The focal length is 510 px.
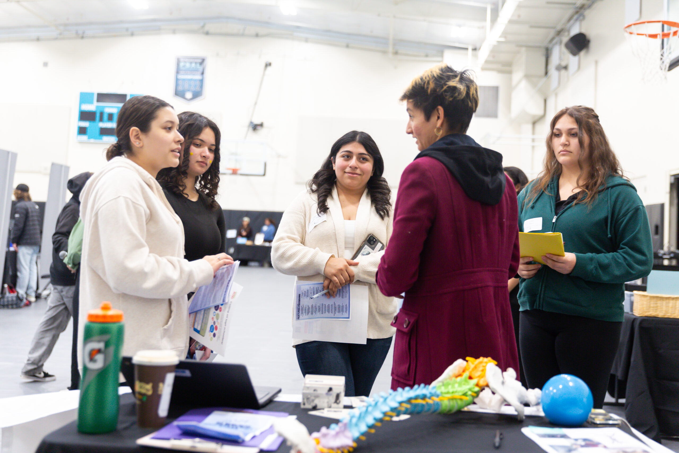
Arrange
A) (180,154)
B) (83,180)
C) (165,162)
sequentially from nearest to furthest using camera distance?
(165,162), (180,154), (83,180)

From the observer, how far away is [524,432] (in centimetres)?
95

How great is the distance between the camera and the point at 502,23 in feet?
30.9

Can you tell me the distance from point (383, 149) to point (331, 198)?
11.8 metres

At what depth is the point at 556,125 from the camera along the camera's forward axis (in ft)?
6.31

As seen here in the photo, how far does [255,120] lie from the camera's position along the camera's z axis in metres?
13.9

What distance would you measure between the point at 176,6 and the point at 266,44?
2459 mm

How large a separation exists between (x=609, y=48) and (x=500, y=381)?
9.46 meters

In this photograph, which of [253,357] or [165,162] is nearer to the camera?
[165,162]

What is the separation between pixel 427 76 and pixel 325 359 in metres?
0.98

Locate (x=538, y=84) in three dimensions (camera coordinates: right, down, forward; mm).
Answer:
(4761, -3389, 12141)

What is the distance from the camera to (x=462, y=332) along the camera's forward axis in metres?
1.24

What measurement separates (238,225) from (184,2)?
584 centimetres

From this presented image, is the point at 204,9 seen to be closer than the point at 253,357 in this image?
No

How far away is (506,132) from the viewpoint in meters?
13.5

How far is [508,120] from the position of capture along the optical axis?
44.4 ft

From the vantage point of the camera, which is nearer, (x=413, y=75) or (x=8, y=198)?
(x=8, y=198)

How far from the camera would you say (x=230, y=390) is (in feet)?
3.14

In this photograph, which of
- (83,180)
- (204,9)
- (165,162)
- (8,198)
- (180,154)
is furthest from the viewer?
(204,9)

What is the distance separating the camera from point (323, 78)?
1391cm

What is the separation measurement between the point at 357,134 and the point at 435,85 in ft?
2.22

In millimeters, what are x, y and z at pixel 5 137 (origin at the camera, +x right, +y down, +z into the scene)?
(-9140, -2449, 13930)

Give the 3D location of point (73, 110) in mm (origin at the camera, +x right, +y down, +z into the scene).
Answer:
(-7264, -3153, 13859)
